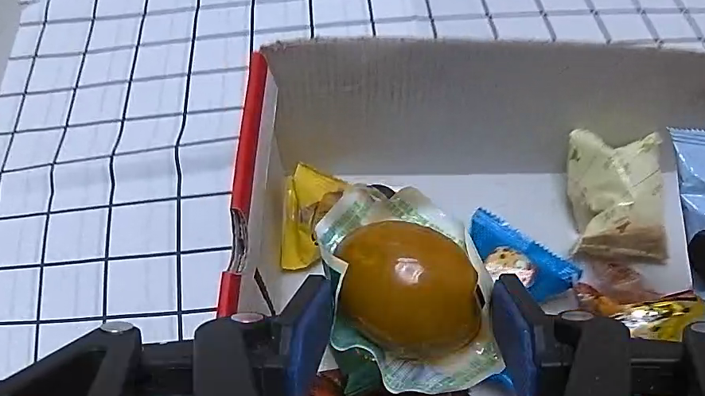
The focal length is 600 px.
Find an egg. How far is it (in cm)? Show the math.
Pixel: (407, 289)
Endpoints: (404, 222), (411, 354)
Apparent size = √((411 − 404)² + (354 − 222)²) = 132 px
Physical size ≈ 3.5 cm
Depth = focal length × physical size / apparent size = 600 × 3.5 / 132 = 15.9 cm
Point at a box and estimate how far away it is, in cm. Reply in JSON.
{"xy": [464, 121], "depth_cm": 33.9}
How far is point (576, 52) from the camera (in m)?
0.30
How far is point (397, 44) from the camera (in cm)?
29.7
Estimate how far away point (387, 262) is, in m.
0.15
